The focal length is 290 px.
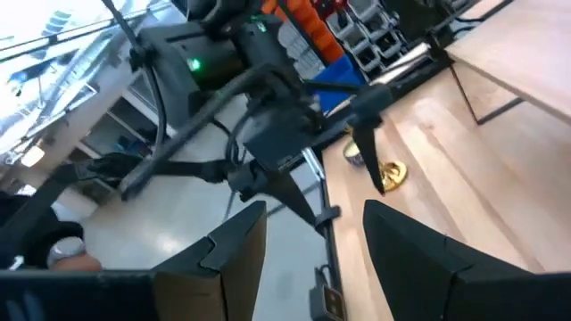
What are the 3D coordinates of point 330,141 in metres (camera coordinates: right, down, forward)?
(0.112, -0.055, 0.742)

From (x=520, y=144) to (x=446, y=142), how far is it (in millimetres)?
107

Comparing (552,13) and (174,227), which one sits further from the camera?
(174,227)

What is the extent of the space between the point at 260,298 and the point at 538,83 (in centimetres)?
188.1

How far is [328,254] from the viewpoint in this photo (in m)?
0.502

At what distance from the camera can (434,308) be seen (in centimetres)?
6.3

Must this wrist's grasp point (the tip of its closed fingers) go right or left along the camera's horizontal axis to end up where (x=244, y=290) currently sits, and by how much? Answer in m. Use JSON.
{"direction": "left", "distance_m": 0.021}

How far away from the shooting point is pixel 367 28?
6.970 ft

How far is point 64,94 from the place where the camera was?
15.228 ft

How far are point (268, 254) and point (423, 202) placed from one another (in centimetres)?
179.4

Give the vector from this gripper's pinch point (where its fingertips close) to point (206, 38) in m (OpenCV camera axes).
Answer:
(-0.079, -0.125, 0.136)

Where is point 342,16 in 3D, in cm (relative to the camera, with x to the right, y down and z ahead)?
(41.8, -110.8, 216.5)

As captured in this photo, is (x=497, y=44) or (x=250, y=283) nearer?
(x=250, y=283)

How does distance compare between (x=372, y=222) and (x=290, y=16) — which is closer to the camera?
(x=372, y=222)

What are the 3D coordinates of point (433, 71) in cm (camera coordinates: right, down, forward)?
(32.6, -20.3, 63.7)

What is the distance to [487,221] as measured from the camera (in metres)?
0.355

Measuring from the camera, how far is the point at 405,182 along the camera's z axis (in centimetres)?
48.9

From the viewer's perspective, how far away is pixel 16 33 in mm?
3463

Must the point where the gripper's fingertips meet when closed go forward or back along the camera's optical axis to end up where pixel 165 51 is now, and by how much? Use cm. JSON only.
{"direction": "forward", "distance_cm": 10.8}

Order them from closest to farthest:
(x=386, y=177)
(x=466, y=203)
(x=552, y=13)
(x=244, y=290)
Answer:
(x=244, y=290), (x=552, y=13), (x=466, y=203), (x=386, y=177)

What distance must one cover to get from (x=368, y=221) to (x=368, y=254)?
0.379 metres

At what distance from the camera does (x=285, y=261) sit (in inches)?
75.85

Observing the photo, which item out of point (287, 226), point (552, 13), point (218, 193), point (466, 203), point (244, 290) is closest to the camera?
point (244, 290)

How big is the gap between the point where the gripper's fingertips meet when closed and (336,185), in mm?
519

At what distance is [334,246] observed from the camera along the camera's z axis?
0.503 metres

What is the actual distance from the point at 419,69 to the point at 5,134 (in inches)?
248.59

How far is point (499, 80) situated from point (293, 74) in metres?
0.217
